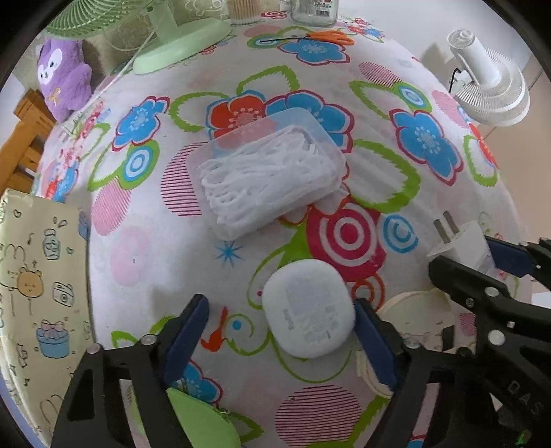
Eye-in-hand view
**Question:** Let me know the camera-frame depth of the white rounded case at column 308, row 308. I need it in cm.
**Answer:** 10.1 centimetres

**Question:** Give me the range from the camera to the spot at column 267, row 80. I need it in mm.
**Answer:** 163 millimetres

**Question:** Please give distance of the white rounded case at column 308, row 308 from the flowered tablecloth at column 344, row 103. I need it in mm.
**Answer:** 168 millimetres

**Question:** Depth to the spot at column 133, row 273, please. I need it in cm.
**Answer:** 12.9 centimetres

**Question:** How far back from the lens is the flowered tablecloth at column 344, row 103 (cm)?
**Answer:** 15.1 centimetres

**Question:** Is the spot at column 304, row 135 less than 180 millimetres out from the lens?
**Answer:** yep

